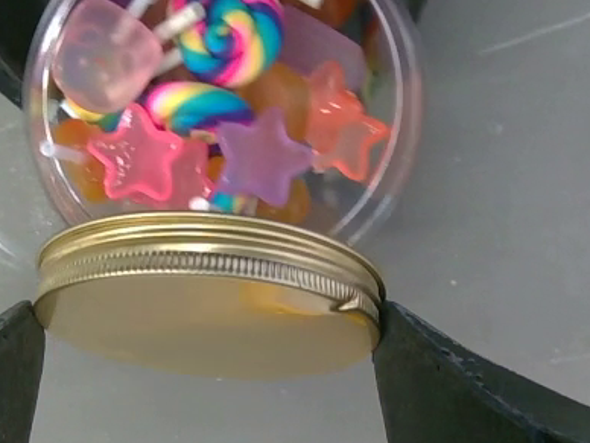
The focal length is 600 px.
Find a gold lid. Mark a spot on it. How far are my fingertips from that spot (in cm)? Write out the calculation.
Where the fingertips would meet: at (211, 314), depth ≈ 14.9 cm
Gold lid: at (209, 305), depth ≈ 12.3 cm
Ahead = object depth - fingertip depth = 12.3 - 14.9 = -2.6 cm
Right of the fingertips ≈ 0.0 cm
Down from the fingertips ≈ -0.5 cm
Straight-line distance = √(ahead² + right² + down²) = √((-2.6)² + 0.0² + (-0.5)²) = 2.6 cm
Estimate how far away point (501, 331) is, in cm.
22.0
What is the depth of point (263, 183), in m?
0.13
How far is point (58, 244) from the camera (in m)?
0.13
